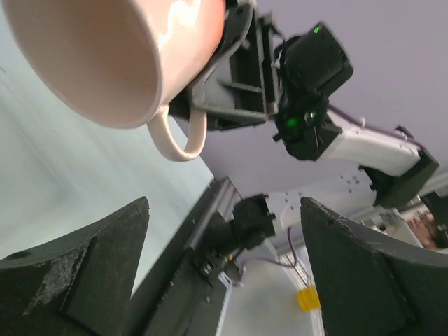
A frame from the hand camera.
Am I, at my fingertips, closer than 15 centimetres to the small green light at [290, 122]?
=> No
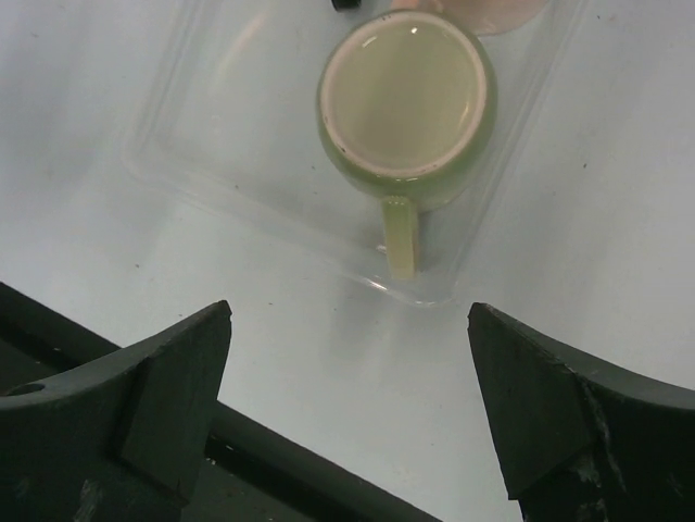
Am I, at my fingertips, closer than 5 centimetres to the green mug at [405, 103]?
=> No
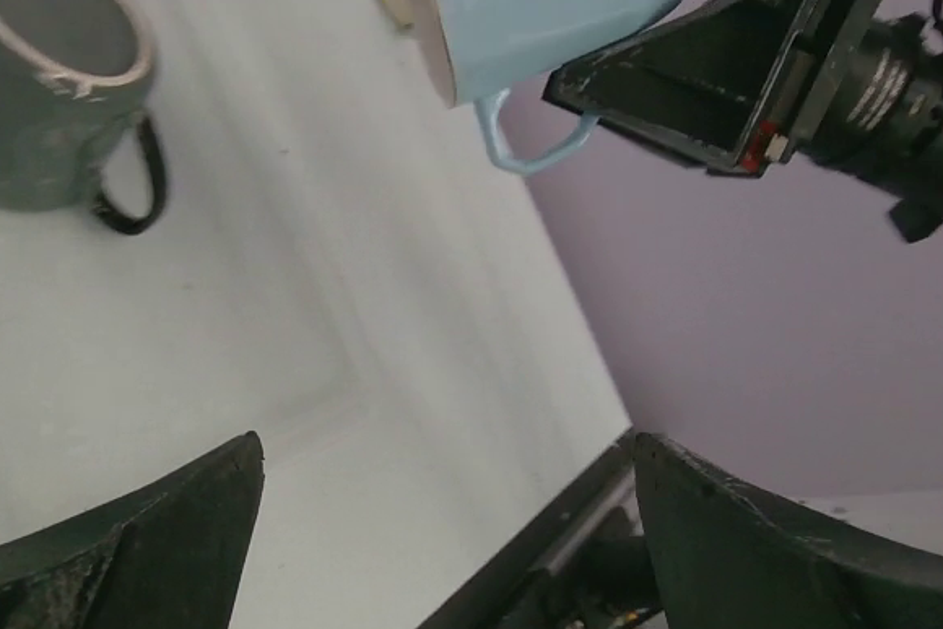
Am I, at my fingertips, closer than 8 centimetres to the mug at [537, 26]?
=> No
